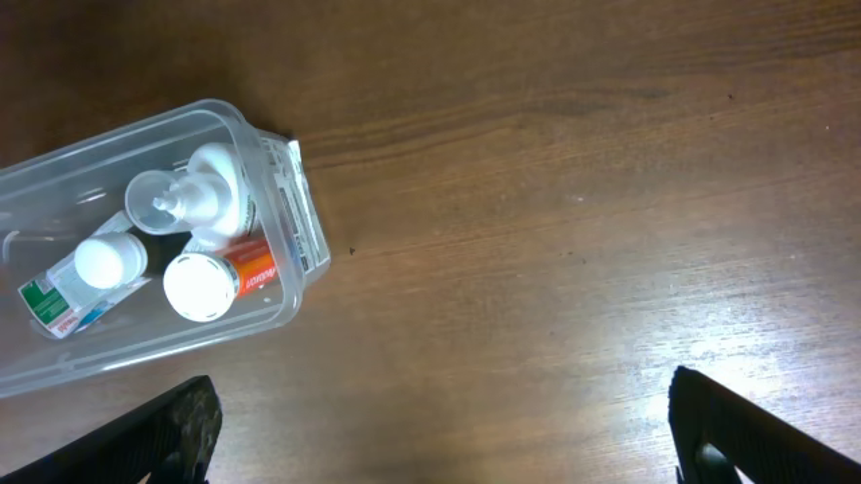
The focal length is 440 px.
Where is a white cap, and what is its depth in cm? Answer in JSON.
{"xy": [112, 253], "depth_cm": 23.9}
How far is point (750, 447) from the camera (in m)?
0.068
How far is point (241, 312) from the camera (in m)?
0.280
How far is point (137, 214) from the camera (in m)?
0.199
